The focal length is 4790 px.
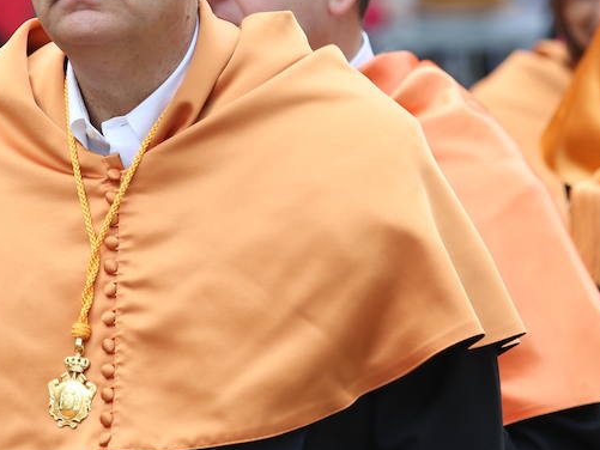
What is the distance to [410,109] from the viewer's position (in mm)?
8015

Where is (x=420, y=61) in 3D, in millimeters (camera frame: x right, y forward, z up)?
(211, 8358, 285)

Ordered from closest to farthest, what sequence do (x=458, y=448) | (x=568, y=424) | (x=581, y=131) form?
(x=458, y=448) → (x=568, y=424) → (x=581, y=131)

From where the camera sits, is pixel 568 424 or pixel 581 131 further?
pixel 581 131

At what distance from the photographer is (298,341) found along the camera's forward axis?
6300 millimetres

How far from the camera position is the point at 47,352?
21.2 feet

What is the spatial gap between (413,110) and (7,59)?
127 centimetres

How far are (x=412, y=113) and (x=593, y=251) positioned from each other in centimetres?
40

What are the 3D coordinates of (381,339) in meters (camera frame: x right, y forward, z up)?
(0.11, 6.29, -0.15)

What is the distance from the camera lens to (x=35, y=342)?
6458mm

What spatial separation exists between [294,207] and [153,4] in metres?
0.34

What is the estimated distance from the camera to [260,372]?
20.7 ft

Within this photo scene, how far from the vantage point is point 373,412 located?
6.42m

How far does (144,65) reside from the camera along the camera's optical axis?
21.6 feet

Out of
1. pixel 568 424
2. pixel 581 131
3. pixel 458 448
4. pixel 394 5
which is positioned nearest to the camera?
pixel 458 448

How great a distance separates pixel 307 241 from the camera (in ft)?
20.8

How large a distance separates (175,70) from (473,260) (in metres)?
0.50

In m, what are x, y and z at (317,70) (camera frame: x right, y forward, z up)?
(0.02, 6.60, 0.21)

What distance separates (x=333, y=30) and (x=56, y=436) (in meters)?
1.97

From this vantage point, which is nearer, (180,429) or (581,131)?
(180,429)

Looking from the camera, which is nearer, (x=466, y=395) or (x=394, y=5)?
(x=466, y=395)

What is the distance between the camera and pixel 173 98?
6570 millimetres

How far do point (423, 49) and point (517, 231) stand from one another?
1200 cm
